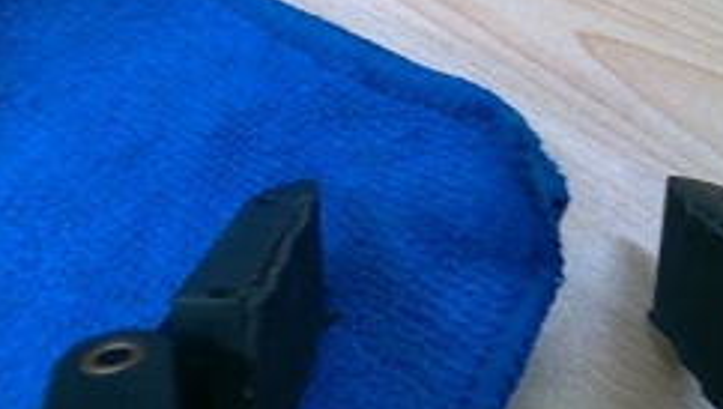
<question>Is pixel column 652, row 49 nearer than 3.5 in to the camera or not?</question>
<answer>no</answer>
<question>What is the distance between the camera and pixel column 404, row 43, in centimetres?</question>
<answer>13.0 cm</answer>
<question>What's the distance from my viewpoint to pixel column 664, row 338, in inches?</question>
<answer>4.0 in</answer>
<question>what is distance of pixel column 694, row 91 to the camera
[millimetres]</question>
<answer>118 mm</answer>
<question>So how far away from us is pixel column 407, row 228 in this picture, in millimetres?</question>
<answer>95 mm</answer>
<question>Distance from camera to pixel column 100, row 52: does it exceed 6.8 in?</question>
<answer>no</answer>
